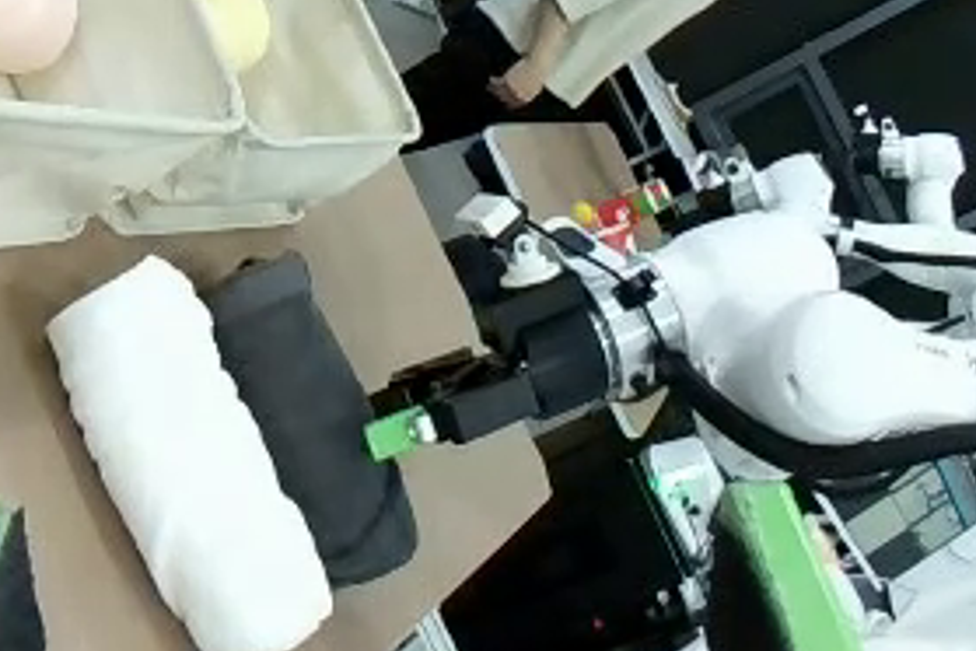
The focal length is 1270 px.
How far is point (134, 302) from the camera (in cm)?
63.5
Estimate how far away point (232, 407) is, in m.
0.650
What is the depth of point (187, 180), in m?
0.755
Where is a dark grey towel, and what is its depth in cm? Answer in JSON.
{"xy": [285, 365], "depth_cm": 75.4}
